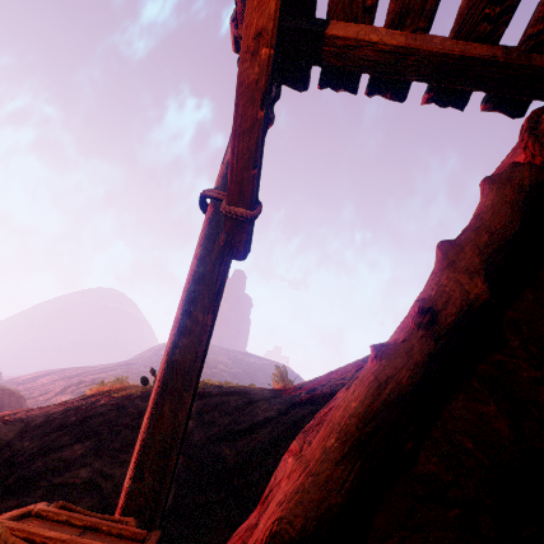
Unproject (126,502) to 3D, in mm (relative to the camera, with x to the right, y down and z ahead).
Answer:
(-837, 1328, 2312)

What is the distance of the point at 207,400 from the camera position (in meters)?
5.26

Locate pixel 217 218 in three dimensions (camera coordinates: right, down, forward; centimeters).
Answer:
(-40, -38, 295)

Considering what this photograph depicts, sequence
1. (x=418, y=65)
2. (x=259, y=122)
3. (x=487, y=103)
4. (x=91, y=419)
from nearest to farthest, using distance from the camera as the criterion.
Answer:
(x=259, y=122) → (x=418, y=65) → (x=487, y=103) → (x=91, y=419)

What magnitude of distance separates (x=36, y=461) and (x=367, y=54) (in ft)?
16.2

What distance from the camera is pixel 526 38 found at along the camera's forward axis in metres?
2.77

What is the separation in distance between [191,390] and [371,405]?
1093 mm

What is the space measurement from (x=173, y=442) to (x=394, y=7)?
3176mm

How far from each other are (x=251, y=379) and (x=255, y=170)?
74.8m

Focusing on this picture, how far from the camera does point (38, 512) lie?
189cm

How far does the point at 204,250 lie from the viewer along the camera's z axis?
2.86 meters

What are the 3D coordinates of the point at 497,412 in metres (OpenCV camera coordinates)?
(1.38, 0.86, 2.50)

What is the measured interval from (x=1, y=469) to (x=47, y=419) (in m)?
0.94

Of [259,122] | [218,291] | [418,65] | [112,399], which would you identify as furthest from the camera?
[112,399]

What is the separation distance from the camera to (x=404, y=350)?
2407 mm

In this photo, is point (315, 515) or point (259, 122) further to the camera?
point (259, 122)

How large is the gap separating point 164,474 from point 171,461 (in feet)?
0.24

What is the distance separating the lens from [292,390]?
5602 mm

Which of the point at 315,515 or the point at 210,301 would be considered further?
the point at 210,301

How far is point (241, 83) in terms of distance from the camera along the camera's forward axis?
8.22 ft

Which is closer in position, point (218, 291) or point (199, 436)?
point (218, 291)

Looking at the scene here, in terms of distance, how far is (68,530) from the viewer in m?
1.80

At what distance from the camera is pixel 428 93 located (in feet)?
10.9
